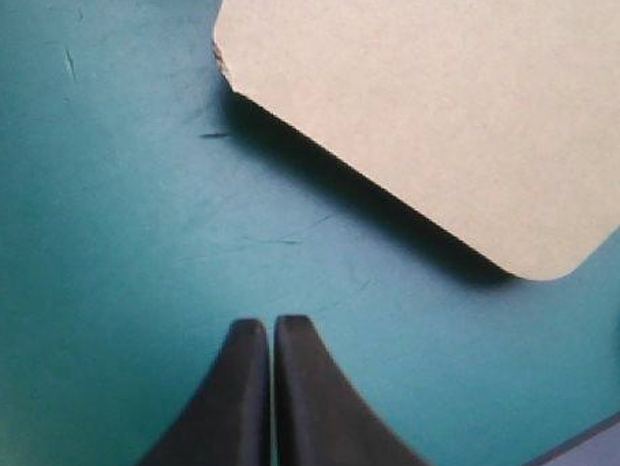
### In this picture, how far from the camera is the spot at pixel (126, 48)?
About 8.0 in.

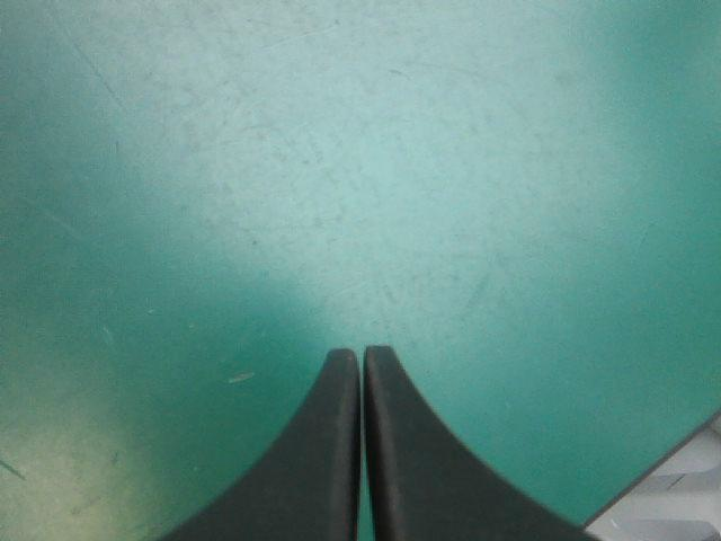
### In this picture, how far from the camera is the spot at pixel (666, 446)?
About 9.3 in.

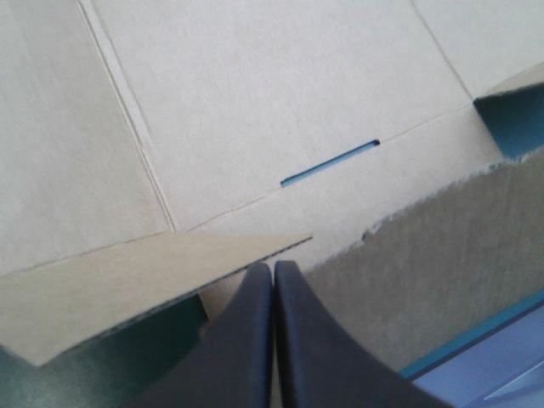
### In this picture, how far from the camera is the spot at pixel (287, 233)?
About 8.4 in.

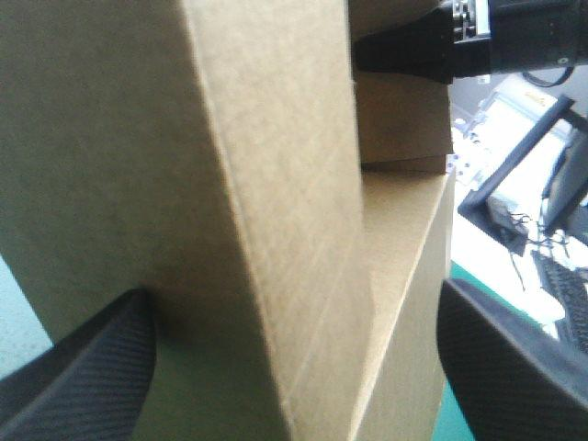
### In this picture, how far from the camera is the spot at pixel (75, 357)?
About 3.3 in.

